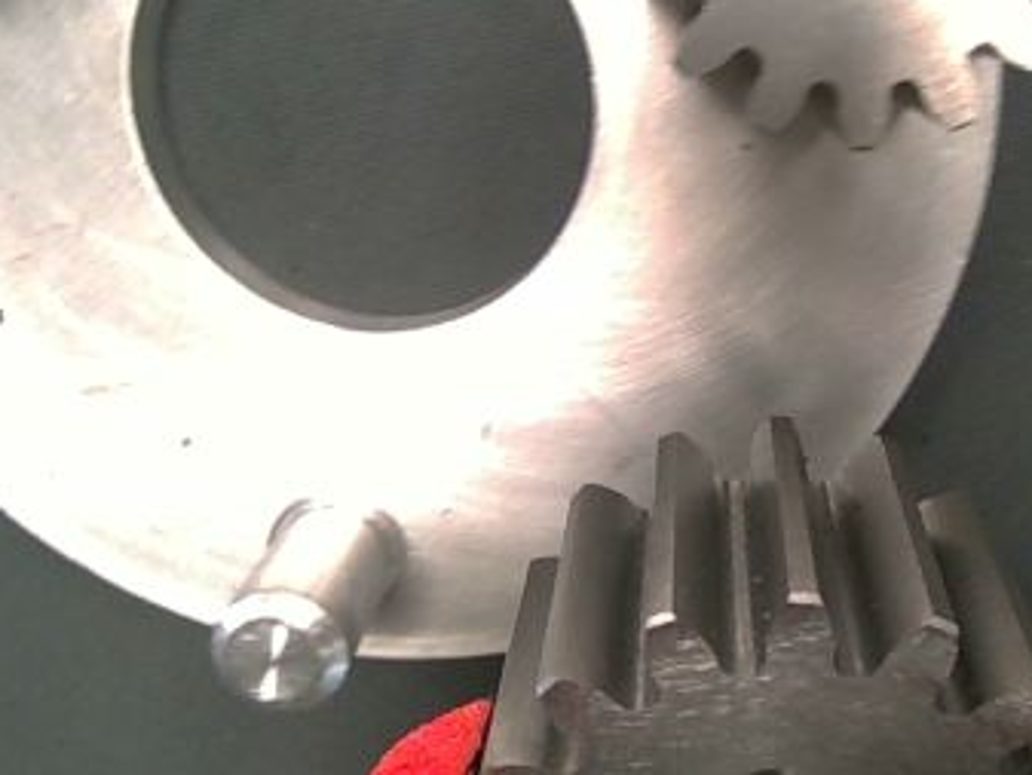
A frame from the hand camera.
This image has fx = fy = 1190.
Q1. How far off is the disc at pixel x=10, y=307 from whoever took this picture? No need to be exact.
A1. That's 0.13 meters.

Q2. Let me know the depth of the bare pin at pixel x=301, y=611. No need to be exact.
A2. Estimated at 0.12 meters.

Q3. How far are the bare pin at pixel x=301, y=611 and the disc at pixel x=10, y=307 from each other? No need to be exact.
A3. ~0.05 meters

